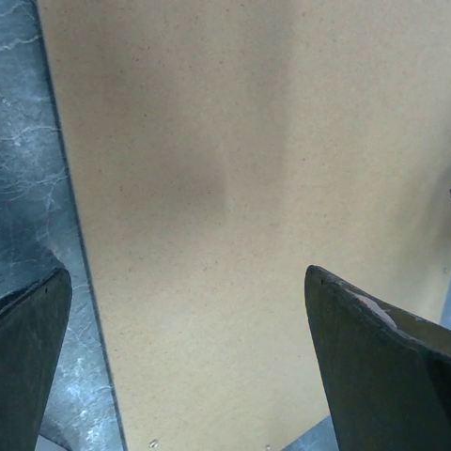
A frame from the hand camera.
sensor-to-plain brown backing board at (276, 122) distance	7in
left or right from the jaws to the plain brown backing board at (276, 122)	right
